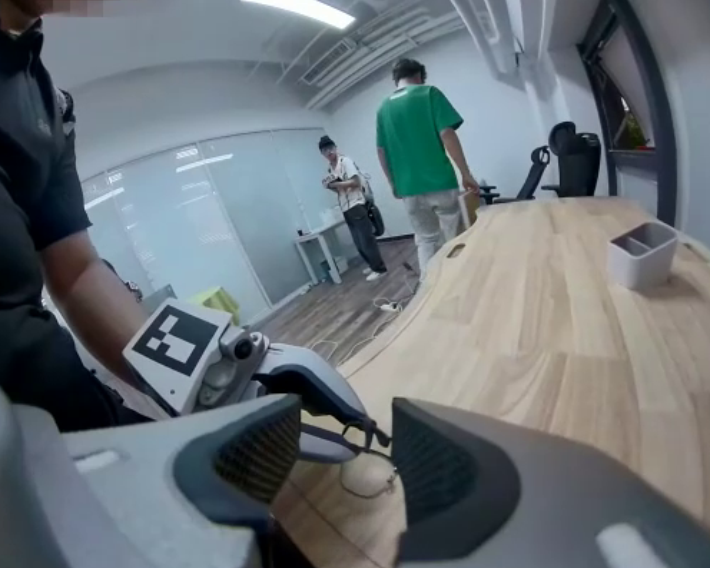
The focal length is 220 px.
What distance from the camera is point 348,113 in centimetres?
320.6

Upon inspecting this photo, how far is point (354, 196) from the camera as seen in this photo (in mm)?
2316

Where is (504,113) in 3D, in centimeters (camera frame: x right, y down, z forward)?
(190.6, -215.0, 200.4)

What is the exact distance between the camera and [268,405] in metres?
0.08

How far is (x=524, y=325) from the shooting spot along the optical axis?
0.28 m

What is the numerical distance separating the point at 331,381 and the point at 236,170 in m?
3.17

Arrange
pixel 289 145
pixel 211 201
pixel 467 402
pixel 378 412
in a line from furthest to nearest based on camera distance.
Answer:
pixel 289 145 → pixel 211 201 → pixel 378 412 → pixel 467 402

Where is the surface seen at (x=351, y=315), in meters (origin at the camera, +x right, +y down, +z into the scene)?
(-0.035, 0.315, 2.128)

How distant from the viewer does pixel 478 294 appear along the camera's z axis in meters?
0.39

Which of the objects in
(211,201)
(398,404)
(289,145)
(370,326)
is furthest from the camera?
(289,145)

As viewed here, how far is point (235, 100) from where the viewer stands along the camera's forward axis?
2238mm

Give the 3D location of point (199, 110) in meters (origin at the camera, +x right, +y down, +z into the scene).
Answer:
(-1.957, -2.252, 1.932)

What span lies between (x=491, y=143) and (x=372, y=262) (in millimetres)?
2265

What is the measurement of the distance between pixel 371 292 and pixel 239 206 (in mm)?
2029

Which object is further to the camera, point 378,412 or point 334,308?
point 334,308

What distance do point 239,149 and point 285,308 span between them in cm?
230.0

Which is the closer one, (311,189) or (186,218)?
(186,218)

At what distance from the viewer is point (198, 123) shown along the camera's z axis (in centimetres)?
196.1

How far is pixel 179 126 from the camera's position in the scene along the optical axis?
180.4cm

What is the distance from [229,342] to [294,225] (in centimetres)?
321.1

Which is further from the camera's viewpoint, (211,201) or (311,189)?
(311,189)

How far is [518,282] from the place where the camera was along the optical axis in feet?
1.22

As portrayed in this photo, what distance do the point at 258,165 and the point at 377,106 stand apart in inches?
82.42
